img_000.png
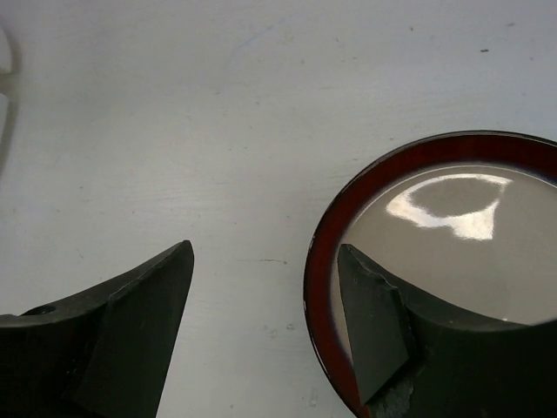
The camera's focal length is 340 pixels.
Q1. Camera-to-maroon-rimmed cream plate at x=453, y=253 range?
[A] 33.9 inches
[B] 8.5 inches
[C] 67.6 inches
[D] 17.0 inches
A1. B

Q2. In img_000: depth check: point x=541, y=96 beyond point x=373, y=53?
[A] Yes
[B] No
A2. B

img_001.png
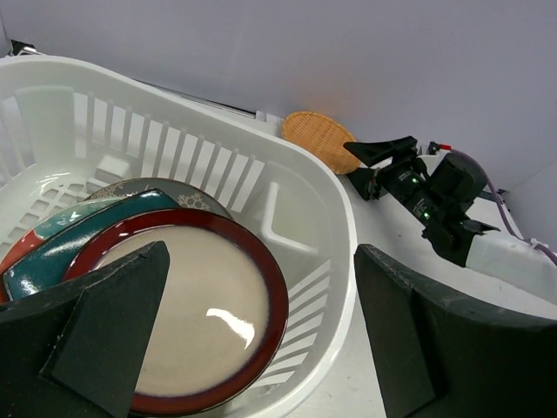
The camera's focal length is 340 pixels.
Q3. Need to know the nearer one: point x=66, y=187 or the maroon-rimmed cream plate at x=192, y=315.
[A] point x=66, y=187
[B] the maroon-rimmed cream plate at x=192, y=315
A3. B

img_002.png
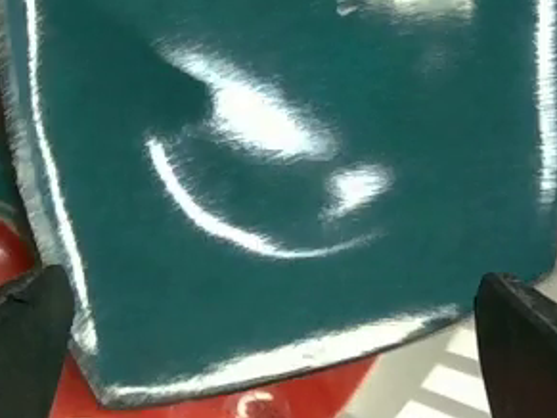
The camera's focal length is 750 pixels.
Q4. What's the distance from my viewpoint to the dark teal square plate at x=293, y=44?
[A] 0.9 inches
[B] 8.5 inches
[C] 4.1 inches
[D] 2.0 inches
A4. B

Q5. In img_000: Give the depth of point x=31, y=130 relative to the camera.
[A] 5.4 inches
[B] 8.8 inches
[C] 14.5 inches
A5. C

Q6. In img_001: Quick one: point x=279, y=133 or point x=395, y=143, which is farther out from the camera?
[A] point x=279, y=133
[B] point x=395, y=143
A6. A

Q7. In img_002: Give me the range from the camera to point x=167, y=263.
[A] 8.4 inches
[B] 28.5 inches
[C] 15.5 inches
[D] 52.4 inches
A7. A

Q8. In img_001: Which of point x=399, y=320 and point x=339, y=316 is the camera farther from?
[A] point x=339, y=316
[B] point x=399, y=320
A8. A

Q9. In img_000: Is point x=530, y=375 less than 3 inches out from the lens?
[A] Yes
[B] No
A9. A

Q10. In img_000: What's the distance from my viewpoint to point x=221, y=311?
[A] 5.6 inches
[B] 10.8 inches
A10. B

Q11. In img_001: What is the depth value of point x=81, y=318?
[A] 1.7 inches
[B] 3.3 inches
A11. B

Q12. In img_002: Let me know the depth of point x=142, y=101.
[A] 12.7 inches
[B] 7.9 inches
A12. B

